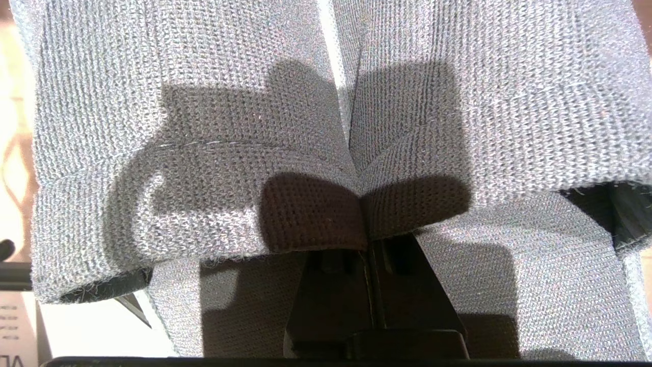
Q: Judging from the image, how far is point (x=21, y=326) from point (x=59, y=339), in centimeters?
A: About 3.6 cm
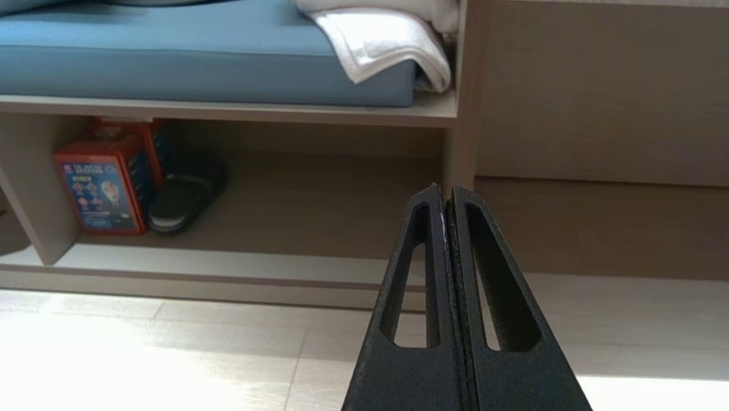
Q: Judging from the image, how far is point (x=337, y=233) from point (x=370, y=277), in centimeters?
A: About 16.2 cm
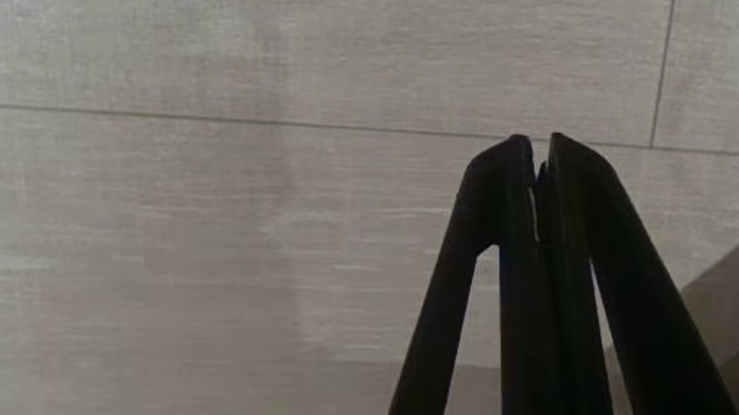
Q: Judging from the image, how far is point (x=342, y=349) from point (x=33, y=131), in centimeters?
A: About 18.8 cm
